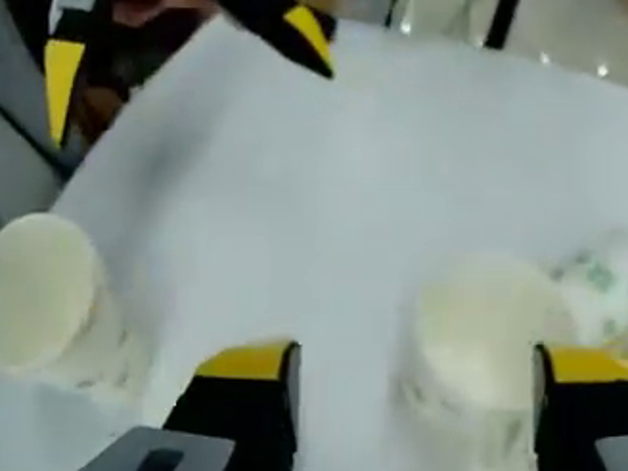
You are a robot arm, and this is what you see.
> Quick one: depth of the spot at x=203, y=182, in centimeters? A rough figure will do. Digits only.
30
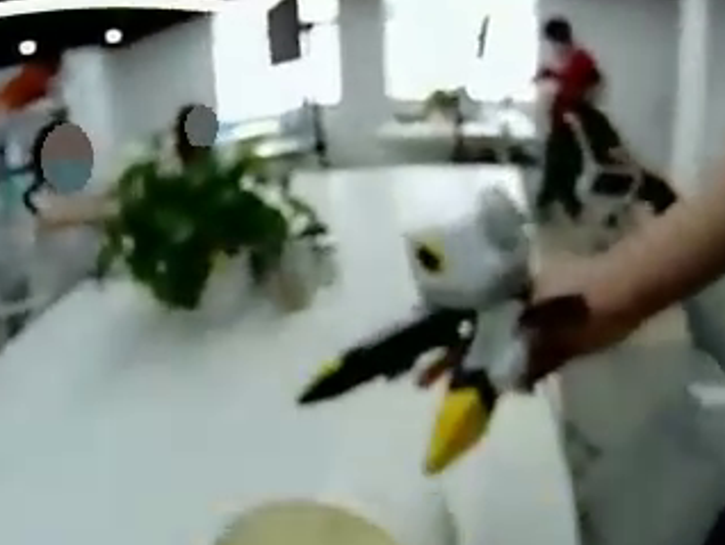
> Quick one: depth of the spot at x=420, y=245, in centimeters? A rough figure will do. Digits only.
33
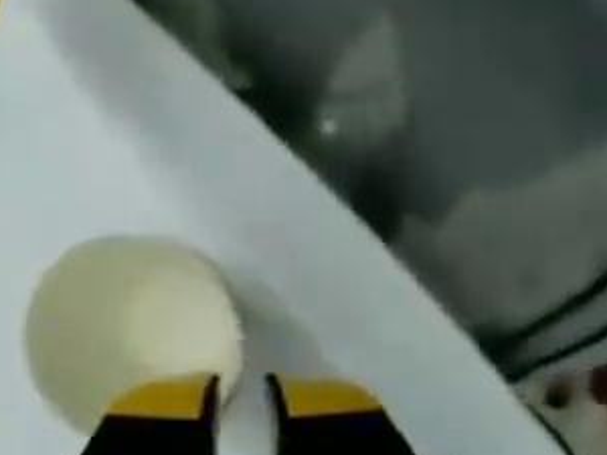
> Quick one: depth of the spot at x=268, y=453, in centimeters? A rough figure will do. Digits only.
22
